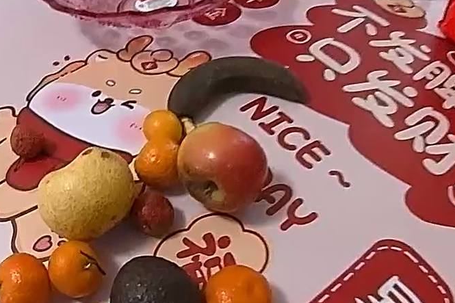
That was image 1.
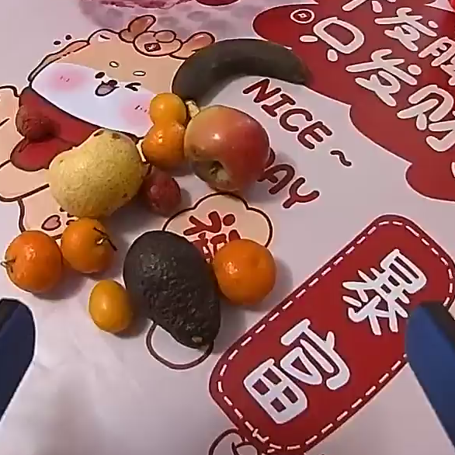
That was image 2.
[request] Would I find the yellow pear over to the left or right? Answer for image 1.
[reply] left
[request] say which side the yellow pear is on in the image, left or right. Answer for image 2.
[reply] left
